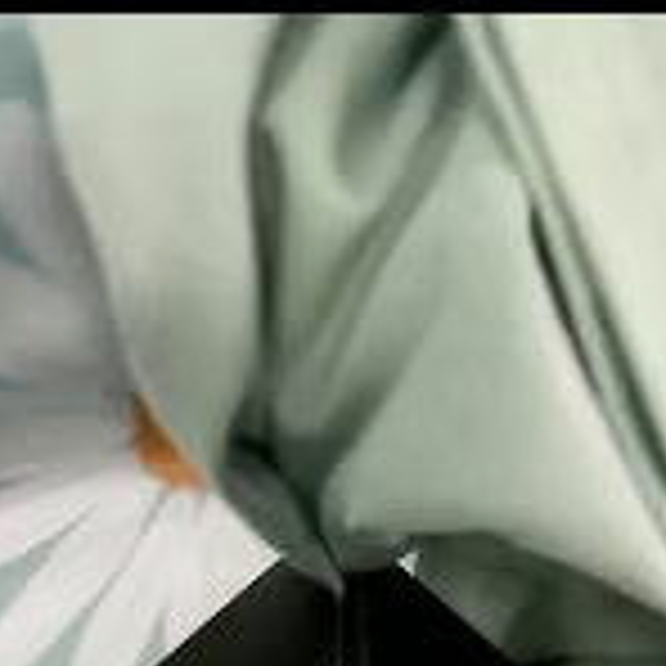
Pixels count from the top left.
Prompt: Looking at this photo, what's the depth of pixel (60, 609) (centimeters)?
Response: It's roughly 16.8 cm from the lens.

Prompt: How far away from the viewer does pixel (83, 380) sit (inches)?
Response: It's roughly 6.0 in from the lens.

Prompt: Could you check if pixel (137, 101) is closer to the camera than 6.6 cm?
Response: nope

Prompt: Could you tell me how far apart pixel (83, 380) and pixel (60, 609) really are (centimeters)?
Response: Roughly 4.1 cm.

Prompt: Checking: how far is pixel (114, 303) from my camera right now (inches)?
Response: Close to 5.8 in.

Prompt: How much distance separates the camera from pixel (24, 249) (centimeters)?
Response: I'd say 13.8 cm.

